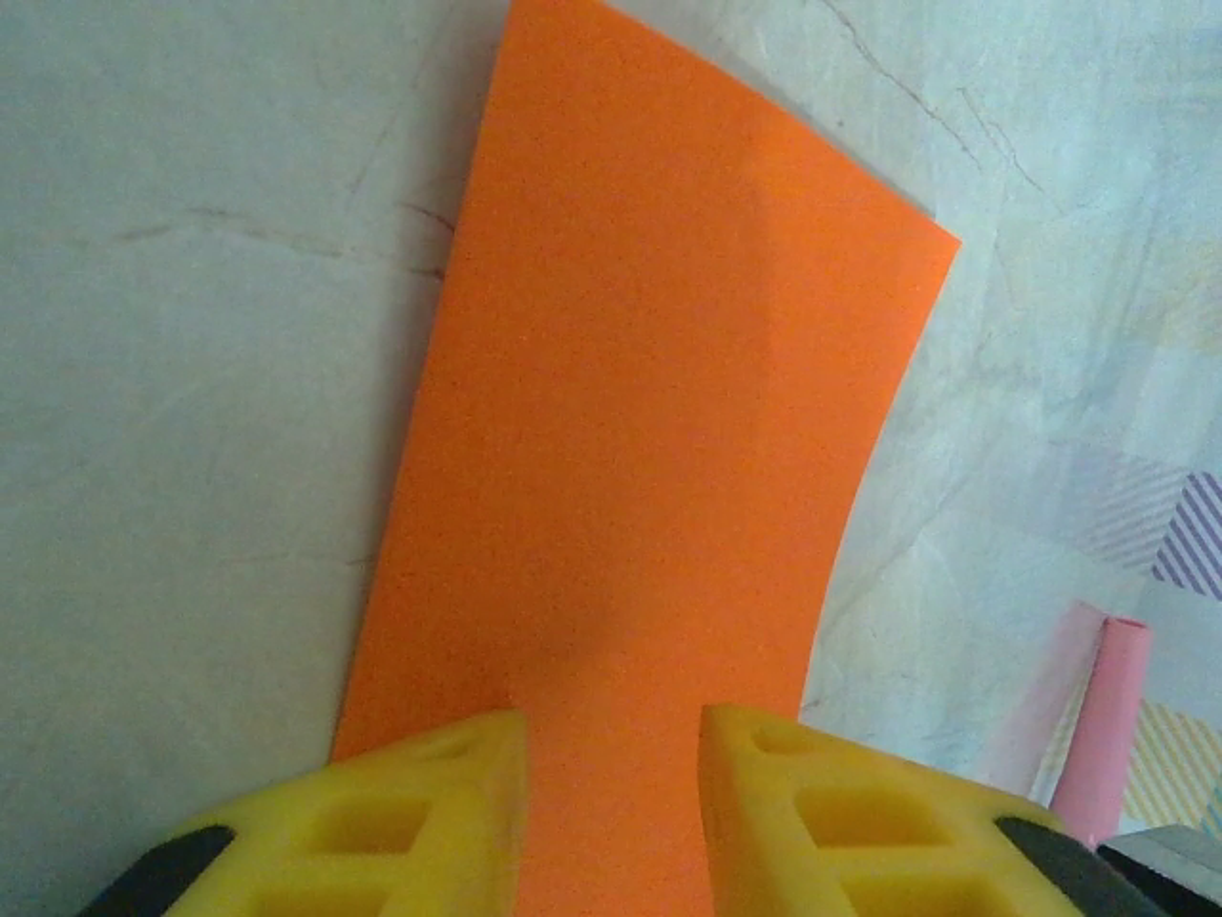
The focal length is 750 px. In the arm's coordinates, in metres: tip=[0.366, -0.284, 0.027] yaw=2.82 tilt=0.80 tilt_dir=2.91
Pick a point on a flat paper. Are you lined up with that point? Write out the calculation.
Flat paper: at (650, 383)
Spot straight below the gripper: (566, 717)
Gap right in the image ~ 0.014 m
Gap up in the image ~ 0.043 m
Image right, in the arm's axes = (cos(yaw), sin(yaw)) = (cos(2.82), sin(2.82)) = (-0.949, 0.316)
Image up, in the arm's axes = (-sin(yaw), cos(yaw)) = (-0.316, -0.949)
Move = gap right * image right + gap up * image up = 0.014 * (-0.949, 0.316) + 0.043 * (-0.316, -0.949) = (-0.027, -0.036) m
New position = tip + move = (0.366, -0.284) + (-0.027, -0.036) = (0.339, -0.320) m
Distance to move = sqrt((-0.027)**2 + (-0.036)**2) = 0.045 m
Lined up (within 0.02 m)? 0.045 >= 0.02, so no
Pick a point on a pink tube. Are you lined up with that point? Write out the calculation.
Pink tube: at (1108, 726)
Spot straight below the gripper: (566, 717)
Gap right in the image ~ 0.379 m
Gap up in the image ~ -0.230 m
Image right, in the arm's axes = (cos(yaw), sin(yaw)) = (cos(2.82), sin(2.82)) = (-0.949, 0.316)
Image up, in the arm's axes = (-sin(yaw), cos(yaw)) = (-0.316, -0.949)
Move = gap right * image right + gap up * image up = 0.379 * (-0.949, 0.316) + (-0.230) * (-0.316, -0.949) = (-0.287, 0.338) m
New position = tip + move = (0.366, -0.284) + (-0.287, 0.338) = (0.079, 0.054) m
Distance to move = sqrt((-0.287)**2 + 0.338**2) = 0.443 m
Lined up (within 0.02 m)? 0.443 >= 0.02, so no
